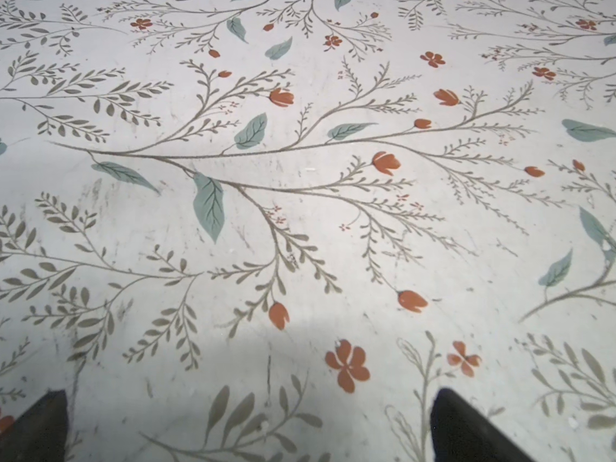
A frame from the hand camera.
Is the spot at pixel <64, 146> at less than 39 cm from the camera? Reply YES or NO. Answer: YES
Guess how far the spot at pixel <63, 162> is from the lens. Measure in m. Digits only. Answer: 0.174
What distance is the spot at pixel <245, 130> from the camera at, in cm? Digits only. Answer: 20.6
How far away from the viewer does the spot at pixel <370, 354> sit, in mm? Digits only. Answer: 152
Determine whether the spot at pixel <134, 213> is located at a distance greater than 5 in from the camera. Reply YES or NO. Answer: YES
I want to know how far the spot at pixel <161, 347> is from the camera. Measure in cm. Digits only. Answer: 13.8
